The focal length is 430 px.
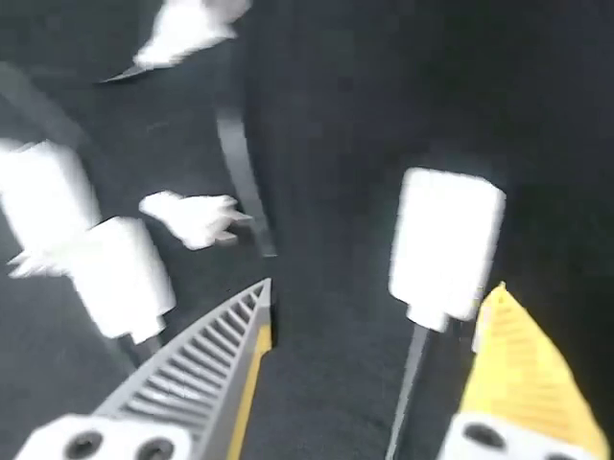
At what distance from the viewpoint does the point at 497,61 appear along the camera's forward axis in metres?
0.170

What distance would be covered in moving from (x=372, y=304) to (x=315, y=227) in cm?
4.1

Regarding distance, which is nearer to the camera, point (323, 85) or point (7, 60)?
point (323, 85)

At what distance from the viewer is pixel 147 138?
0.708 feet

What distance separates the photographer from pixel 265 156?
0.197 meters

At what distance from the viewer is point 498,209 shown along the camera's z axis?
16.9 centimetres

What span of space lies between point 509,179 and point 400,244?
4.8 cm

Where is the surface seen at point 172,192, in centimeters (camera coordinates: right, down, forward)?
(-6.5, -1.9, 21.0)

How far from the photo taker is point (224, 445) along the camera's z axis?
8.2cm

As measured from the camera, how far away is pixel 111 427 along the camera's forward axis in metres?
0.073

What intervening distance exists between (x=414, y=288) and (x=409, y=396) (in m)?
0.044

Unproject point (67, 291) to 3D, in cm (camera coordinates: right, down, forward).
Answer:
(-12.3, 3.1, 22.4)

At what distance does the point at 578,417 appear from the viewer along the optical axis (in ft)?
0.255

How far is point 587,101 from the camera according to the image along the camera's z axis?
0.161 metres

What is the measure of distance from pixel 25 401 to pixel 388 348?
7.65 inches

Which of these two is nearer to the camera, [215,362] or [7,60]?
[215,362]

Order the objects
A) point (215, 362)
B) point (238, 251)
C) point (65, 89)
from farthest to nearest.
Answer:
point (65, 89) > point (238, 251) > point (215, 362)

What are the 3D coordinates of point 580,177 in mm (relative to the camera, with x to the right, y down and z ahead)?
(101, -20, 161)

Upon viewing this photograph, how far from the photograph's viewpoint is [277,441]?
7.44 inches

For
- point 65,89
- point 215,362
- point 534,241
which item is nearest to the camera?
point 215,362

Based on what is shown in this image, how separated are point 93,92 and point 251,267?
0.419ft

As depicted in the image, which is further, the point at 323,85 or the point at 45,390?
the point at 45,390
